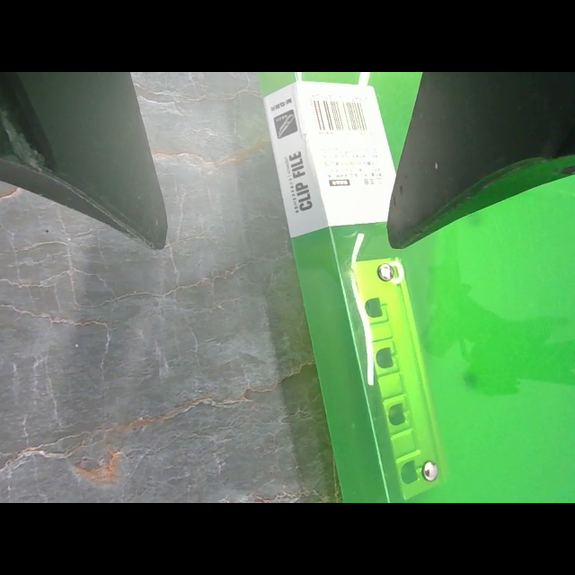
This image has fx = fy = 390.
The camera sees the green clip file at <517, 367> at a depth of 20 centimetres.
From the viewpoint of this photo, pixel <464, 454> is 18 centimetres away.
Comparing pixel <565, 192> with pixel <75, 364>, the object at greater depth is pixel <565, 192>.
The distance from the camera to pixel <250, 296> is 19 centimetres.
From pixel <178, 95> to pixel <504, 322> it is 21 centimetres.
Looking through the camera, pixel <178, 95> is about 21 centimetres away.
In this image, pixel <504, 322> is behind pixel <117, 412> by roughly 4 centimetres.
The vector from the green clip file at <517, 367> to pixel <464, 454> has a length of 6 centimetres.
